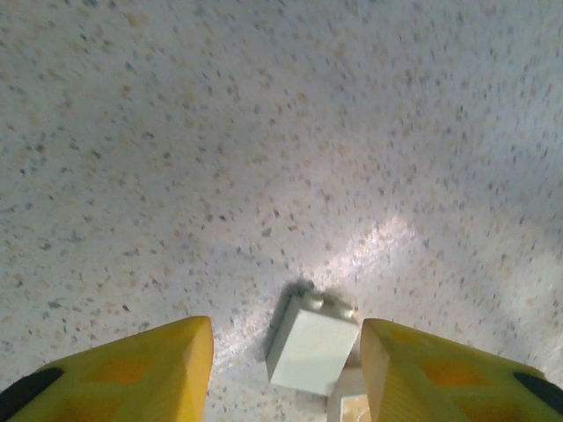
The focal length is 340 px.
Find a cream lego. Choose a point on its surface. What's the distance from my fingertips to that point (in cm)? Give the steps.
Where the fingertips would meet: at (286, 336), depth ≈ 9.3 cm
Cream lego: at (310, 353), depth ≈ 15.5 cm
Forward = object depth - fingertip depth = 15.5 - 9.3 = 6.2 cm
Right of the fingertips ≈ 1.2 cm
Down from the fingertips ≈ 3.1 cm
Distance = sqrt(forward^2 + right^2 + down^2) = sqrt(6.2^2 + 1.2^2 + 3.1^2) = 7.0 cm
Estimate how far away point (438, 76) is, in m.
0.15
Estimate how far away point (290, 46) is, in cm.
14.2
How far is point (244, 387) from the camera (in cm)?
17.1
